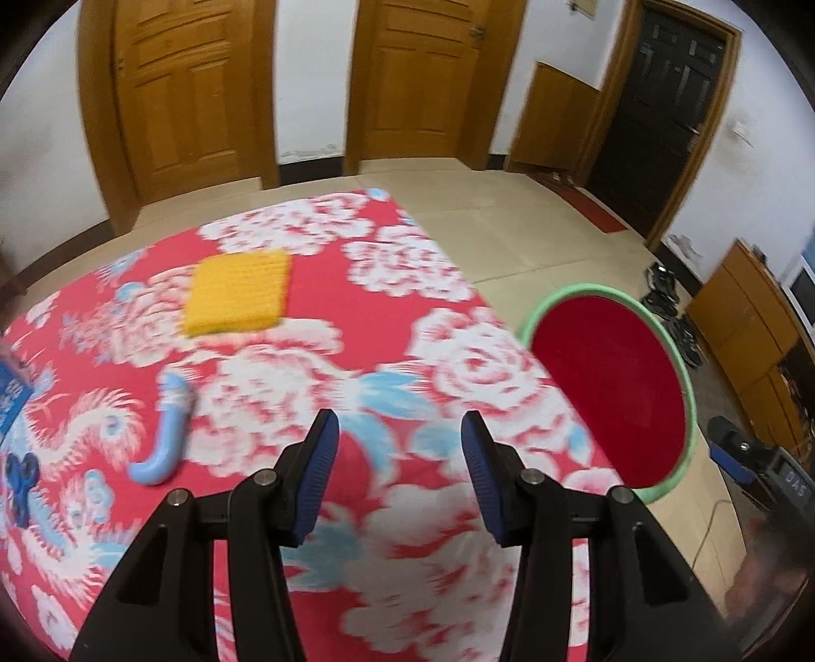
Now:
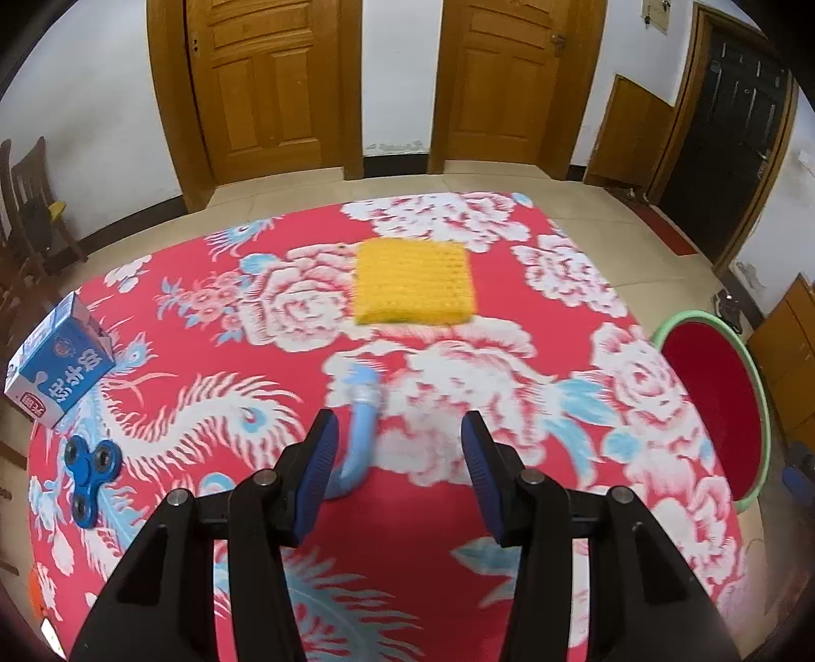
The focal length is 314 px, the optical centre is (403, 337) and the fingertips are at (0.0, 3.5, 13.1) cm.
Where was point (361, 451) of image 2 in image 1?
[166, 447]
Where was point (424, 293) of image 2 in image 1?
[238, 302]
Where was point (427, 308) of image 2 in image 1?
[237, 316]
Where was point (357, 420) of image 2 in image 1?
[165, 421]
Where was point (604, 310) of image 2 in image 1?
[440, 295]
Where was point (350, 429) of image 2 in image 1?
[159, 429]
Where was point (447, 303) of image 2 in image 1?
[255, 310]
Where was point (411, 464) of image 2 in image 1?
[211, 457]
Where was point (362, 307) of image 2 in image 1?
[188, 322]
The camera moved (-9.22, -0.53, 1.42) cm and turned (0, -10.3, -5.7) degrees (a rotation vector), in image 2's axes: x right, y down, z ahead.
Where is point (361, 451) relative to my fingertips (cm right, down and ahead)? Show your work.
In image 1: (166, 447)
Lens distortion: too large to triangulate
Depth ≈ 13.9 cm
Right of the camera ≈ -2.0 cm
Down from the camera ≈ 5.3 cm
From the fingertips = (right, down, depth) - fingertips = (-2.0, 5.3, 13.9) - (0.0, 3.5, 13.1) = (-2.0, 1.8, 0.8) cm
Between the fingers? no
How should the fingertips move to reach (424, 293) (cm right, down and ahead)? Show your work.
In image 1: (238, 302)
Lens distortion: too large to triangulate
Depth ≈ 20.3 cm
Right of the camera = (x - centre x) * depth / focal length = (424 - 403) * 20.3 / 314 = 1.4 cm
Down from the camera = (y - centre y) * depth / focal length = (293 - 337) * 20.3 / 314 = -2.8 cm
From the fingertips = (right, down, depth) - fingertips = (1.4, -2.8, 20.3) - (0.0, 3.5, 13.1) = (1.4, -6.3, 7.2) cm
Between the fingers? no
